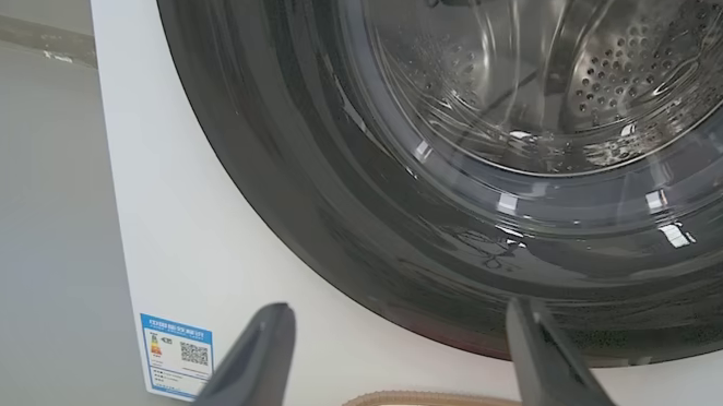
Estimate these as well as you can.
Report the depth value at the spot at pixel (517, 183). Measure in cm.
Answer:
34.9 centimeters
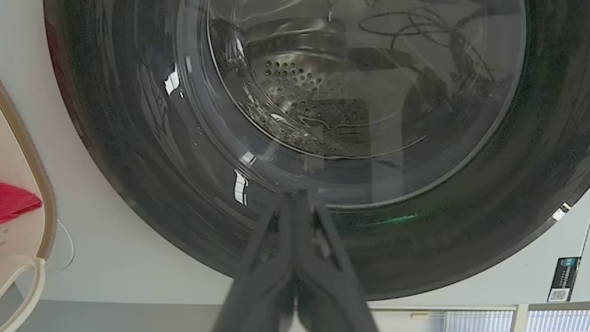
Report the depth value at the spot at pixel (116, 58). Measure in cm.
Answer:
33.7 centimeters
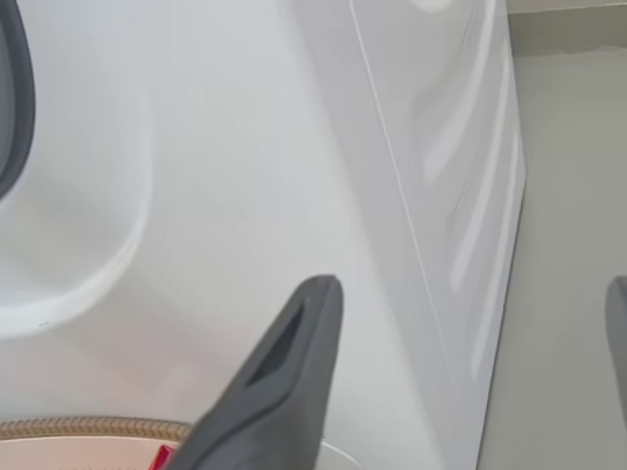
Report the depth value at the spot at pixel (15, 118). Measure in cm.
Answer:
32.9 centimeters
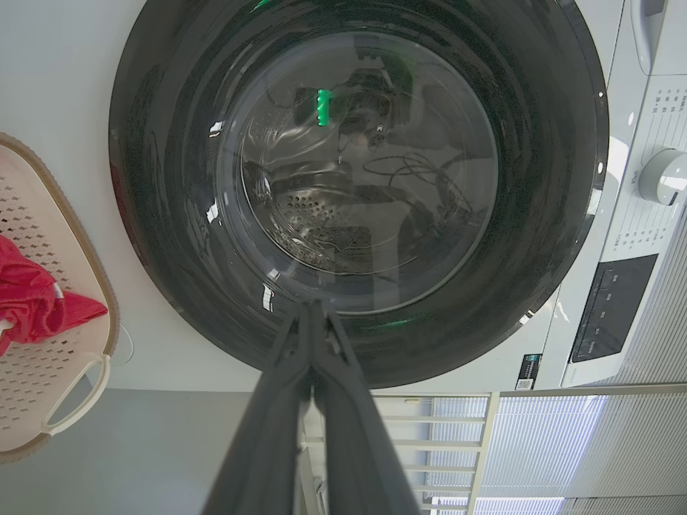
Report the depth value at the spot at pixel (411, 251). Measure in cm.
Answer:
38.5 centimeters
